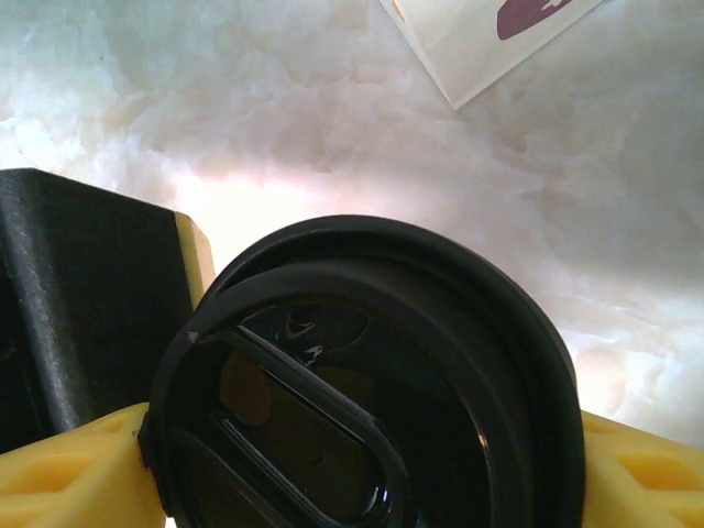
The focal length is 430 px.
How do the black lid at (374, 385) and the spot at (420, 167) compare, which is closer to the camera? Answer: the black lid at (374, 385)
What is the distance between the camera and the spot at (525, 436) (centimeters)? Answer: ~6.9 centimeters
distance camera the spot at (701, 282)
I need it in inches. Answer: ~5.9 inches
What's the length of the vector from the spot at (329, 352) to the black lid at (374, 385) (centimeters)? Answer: ~1.0 centimeters
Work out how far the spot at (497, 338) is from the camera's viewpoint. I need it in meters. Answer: ~0.077 meters
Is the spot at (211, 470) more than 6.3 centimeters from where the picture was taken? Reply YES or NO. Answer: YES
